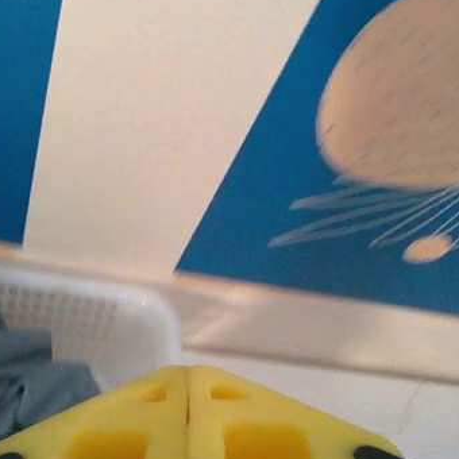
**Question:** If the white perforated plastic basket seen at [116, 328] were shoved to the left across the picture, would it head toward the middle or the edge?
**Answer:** The edge

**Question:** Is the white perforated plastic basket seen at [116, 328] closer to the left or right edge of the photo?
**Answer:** Left

